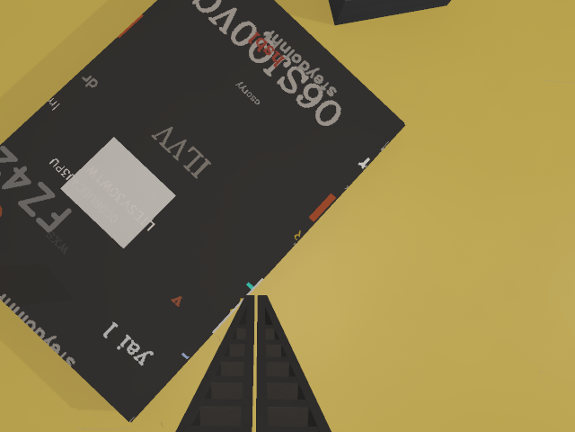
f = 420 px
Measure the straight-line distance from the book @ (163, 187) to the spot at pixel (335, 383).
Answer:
It comes to 12.8 cm.
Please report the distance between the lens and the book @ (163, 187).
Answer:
Depth: 19.5 cm.
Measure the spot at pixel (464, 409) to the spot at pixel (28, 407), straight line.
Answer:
Best guess: 21.4 cm.
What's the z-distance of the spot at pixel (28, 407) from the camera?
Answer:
19.2 cm, roughly.
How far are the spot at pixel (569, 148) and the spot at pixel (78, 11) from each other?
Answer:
Approximately 27.4 cm.
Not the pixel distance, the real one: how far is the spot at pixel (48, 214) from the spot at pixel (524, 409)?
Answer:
Close to 25.5 cm.
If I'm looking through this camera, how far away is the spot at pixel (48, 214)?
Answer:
Maybe 18.7 cm.
